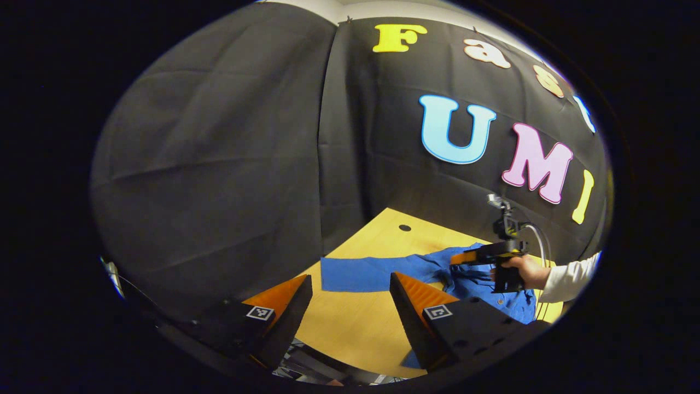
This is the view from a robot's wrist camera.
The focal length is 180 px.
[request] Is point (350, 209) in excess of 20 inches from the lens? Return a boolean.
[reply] true
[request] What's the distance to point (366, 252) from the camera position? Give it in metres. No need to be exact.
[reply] 0.55 metres
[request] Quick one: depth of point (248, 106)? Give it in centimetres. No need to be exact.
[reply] 50 centimetres
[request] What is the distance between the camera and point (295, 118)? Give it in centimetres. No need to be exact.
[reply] 66 centimetres
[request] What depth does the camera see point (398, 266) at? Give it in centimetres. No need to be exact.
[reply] 49 centimetres
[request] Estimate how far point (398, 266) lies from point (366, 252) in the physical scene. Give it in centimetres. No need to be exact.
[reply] 12 centimetres
